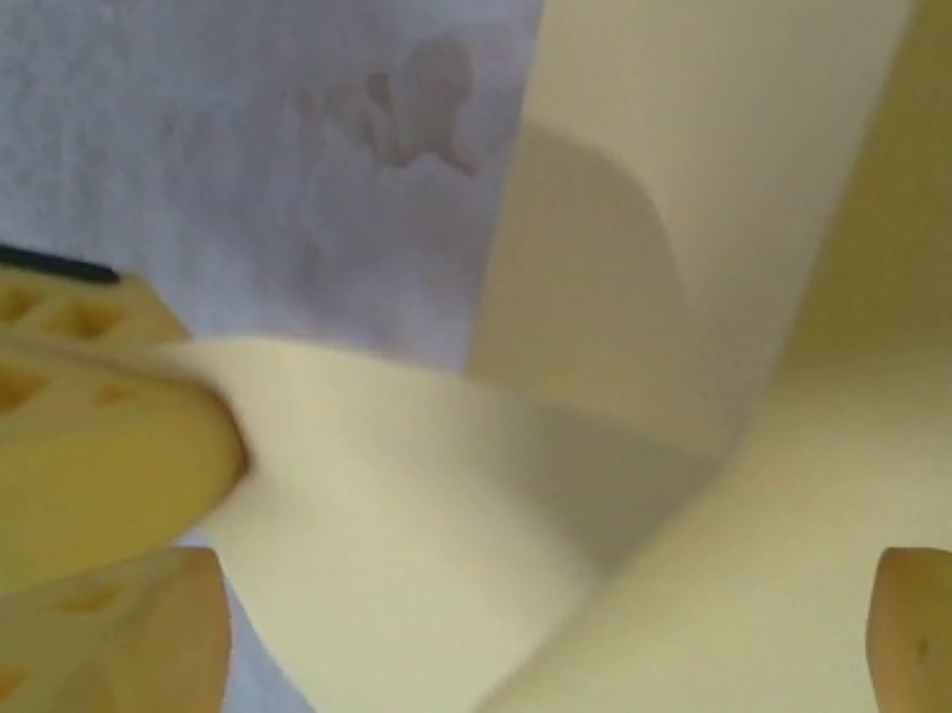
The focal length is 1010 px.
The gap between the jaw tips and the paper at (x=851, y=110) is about 7.0 cm.
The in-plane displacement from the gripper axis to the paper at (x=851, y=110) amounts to 3.8 cm right and 3.0 cm up.
